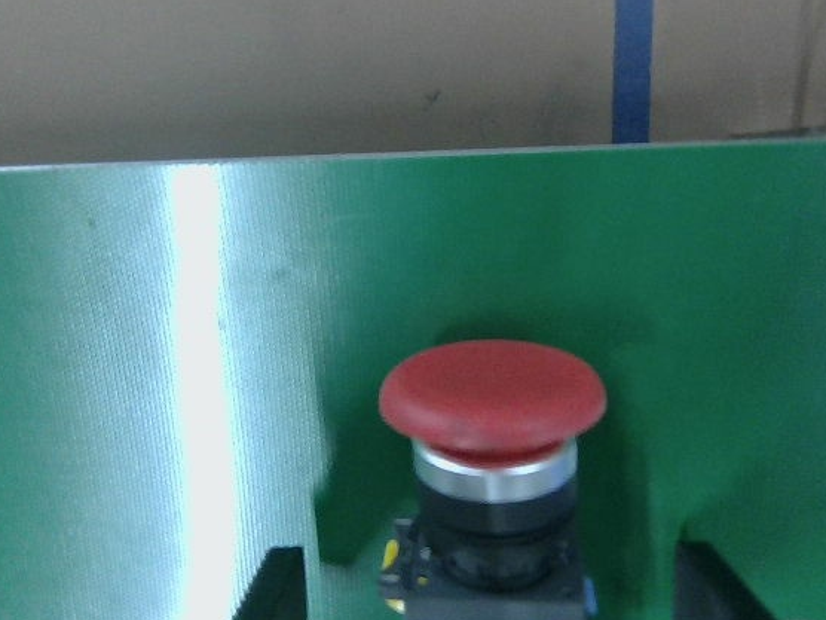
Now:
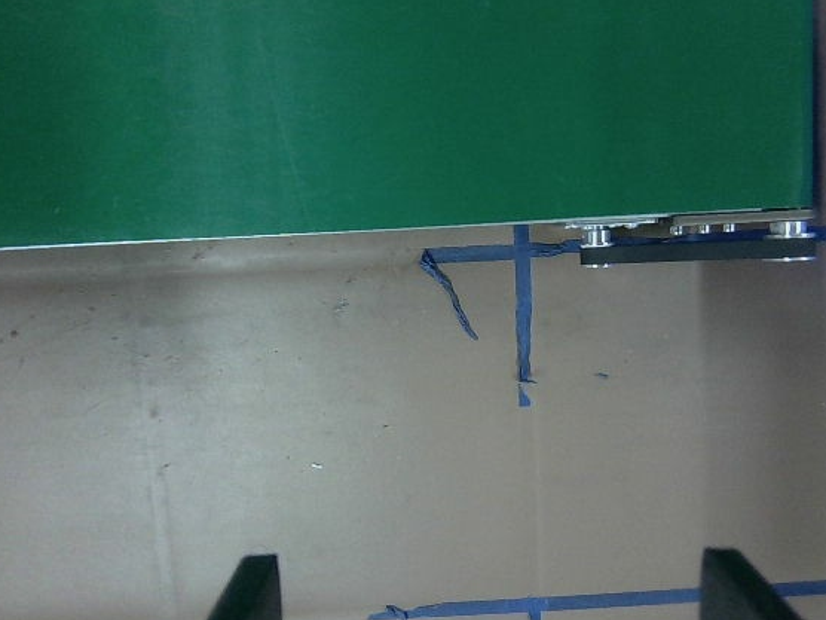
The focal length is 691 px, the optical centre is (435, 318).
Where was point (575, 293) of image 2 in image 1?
out of view
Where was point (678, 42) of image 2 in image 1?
out of view
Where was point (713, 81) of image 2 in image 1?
out of view
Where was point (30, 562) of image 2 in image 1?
out of view
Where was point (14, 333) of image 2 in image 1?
out of view
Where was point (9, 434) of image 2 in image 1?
out of view
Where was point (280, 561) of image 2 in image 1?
on the gripper
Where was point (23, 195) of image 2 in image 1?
out of view
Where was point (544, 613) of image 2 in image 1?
out of view
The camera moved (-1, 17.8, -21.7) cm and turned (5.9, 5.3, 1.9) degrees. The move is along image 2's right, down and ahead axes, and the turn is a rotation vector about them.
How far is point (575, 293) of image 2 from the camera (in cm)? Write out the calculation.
Same point in image 1: out of view, so can't triangulate
Estimated depth ≈ 44.7 cm
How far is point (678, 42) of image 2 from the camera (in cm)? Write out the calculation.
Same point in image 1: out of view, so can't triangulate
Estimated depth ≈ 36.1 cm
